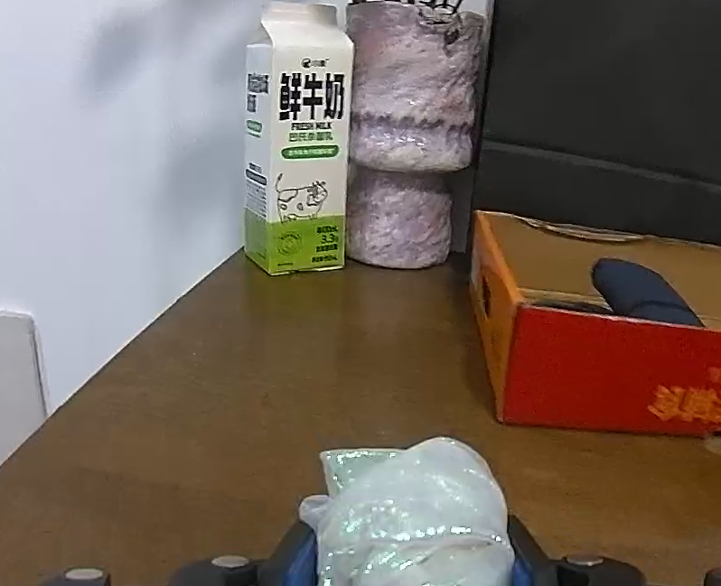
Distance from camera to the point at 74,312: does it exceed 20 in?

Yes.

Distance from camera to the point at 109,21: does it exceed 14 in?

Yes.

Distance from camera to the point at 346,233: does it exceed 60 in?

No.

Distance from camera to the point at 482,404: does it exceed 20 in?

No.

